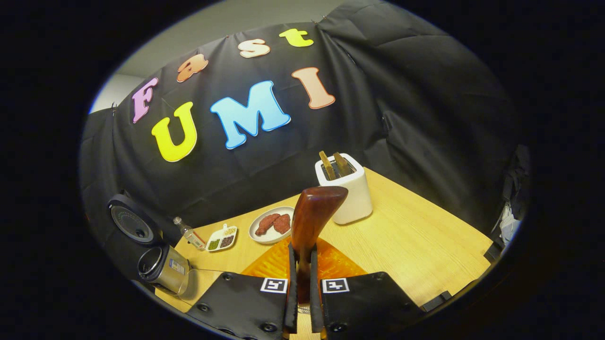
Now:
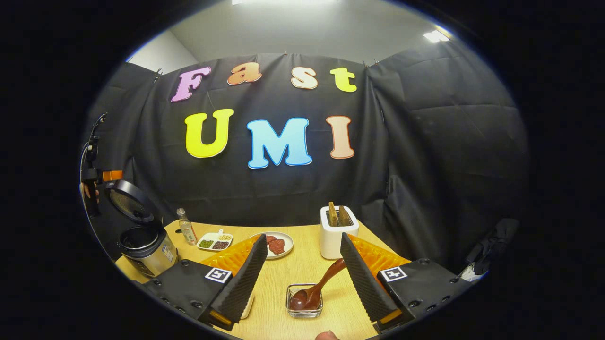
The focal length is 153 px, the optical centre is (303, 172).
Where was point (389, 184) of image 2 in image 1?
[385, 121]
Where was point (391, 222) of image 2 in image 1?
[402, 162]
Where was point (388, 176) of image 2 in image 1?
[381, 113]
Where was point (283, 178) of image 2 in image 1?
[268, 147]
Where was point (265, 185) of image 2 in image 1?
[252, 161]
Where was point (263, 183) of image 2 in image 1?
[249, 159]
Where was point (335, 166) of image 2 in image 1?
[320, 117]
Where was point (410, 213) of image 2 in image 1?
[420, 149]
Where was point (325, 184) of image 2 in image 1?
[316, 138]
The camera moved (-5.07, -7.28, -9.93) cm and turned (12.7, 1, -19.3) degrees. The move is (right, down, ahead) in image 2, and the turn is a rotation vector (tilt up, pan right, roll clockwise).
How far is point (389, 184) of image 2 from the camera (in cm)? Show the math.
Same point in image 1: (385, 121)
Lens distortion: too large to triangulate
Estimated depth ≈ 91.5 cm
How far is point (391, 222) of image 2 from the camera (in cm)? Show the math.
Same point in image 1: (402, 162)
Lens distortion: too large to triangulate
Estimated depth ≈ 83.4 cm
